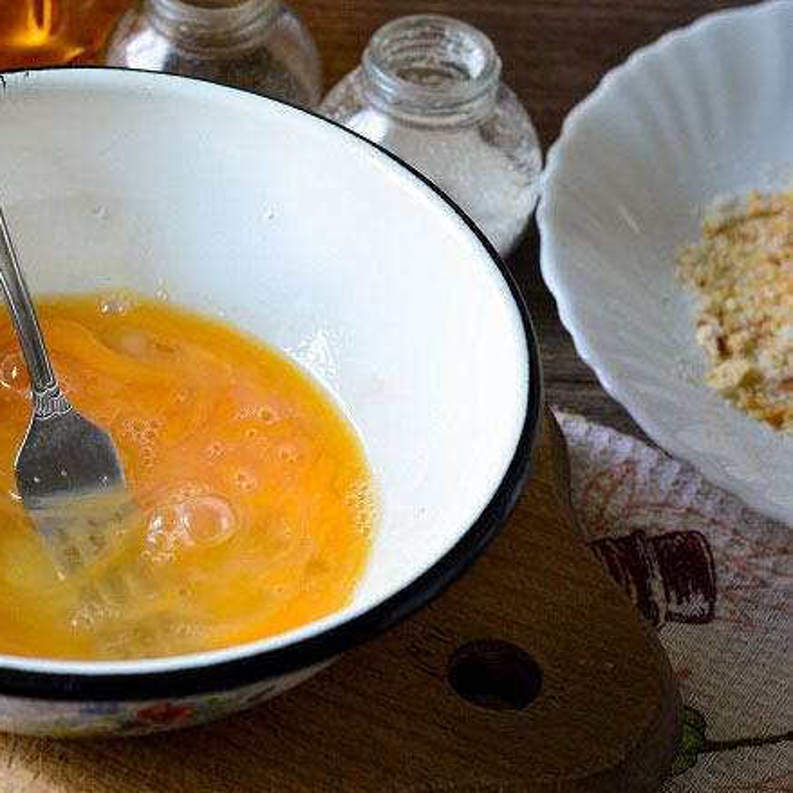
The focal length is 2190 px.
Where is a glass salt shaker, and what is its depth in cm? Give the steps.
Location: (447, 118)
Endpoints: (373, 35), (530, 215)
Size in pixels = sqrt((530 - 373)**2 + (215 - 35)**2) = 239 px
Physical size ~ 5.6 cm
Distance = focal length * physical size / size in pixels = 2190 * 5.6 / 239 = 51.3 cm
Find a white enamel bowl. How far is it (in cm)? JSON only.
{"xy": [93, 228], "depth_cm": 46.9}
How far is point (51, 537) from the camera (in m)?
0.426
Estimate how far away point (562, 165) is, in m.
0.507
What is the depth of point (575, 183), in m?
0.505
